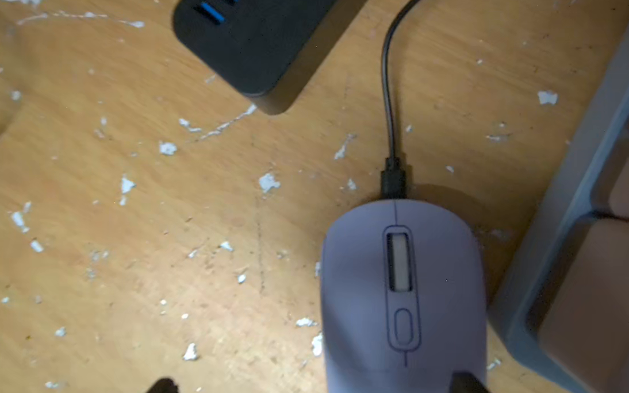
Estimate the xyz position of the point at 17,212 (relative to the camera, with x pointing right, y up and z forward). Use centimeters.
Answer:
(-14.5, -0.7, 18.4)

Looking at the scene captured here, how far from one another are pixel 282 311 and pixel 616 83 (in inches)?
5.83

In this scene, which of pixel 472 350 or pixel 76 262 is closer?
pixel 472 350

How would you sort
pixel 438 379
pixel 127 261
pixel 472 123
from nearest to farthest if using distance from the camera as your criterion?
pixel 438 379 → pixel 472 123 → pixel 127 261

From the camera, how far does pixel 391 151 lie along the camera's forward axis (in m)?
0.158

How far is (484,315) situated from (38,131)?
20.9 cm

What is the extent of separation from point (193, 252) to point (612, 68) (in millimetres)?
178

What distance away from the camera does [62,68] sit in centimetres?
18.0

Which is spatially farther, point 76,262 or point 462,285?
point 76,262

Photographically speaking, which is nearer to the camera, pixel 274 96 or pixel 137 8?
pixel 274 96

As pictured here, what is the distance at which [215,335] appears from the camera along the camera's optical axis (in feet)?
0.567

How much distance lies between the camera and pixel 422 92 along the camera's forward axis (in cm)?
15.9

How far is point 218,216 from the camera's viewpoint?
172 millimetres

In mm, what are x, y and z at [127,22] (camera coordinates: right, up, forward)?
(-88, 77, 175)

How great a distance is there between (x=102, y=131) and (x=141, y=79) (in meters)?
0.030

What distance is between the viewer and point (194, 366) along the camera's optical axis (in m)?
0.175

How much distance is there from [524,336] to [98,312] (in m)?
0.177

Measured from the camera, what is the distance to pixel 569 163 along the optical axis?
5.59 inches

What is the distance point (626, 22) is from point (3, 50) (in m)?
0.277

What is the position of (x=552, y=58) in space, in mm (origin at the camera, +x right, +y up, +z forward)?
(94, 51, 153)

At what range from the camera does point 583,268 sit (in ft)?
0.366

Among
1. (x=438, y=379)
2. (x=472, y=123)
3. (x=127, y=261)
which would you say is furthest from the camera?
(x=127, y=261)

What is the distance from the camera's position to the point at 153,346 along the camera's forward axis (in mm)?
177
